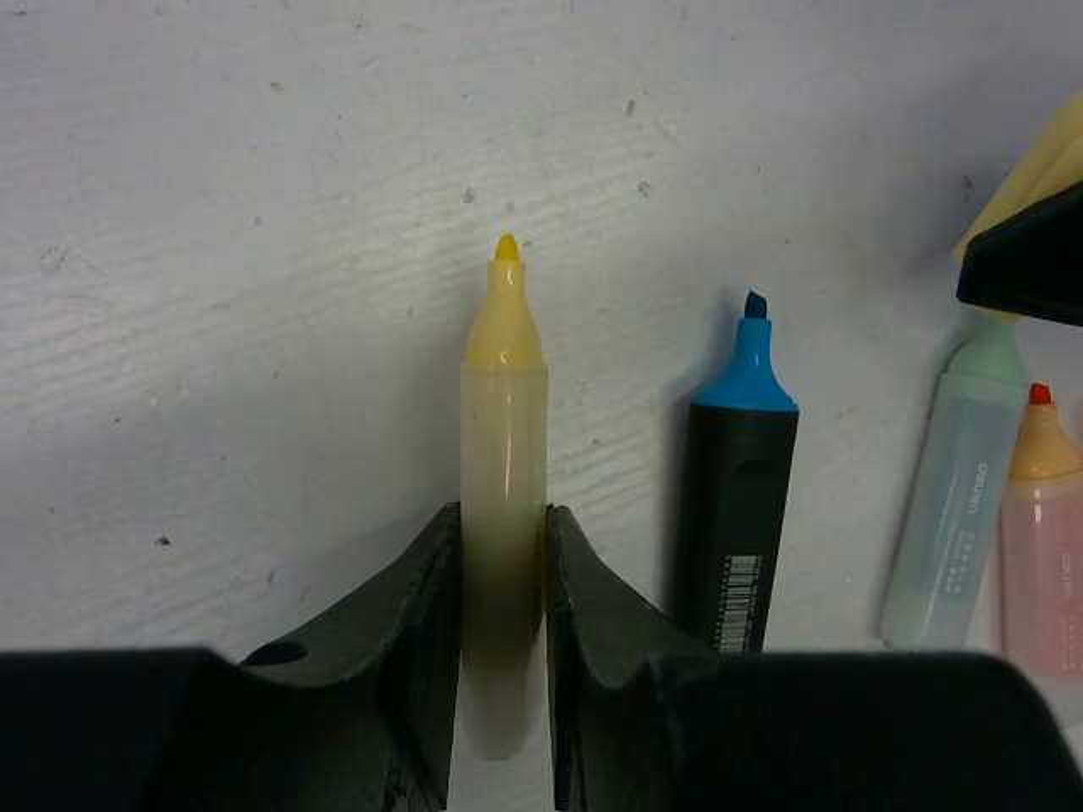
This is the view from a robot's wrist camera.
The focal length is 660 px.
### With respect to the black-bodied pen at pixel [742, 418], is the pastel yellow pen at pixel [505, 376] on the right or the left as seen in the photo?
left

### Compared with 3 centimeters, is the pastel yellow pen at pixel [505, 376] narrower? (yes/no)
Yes.

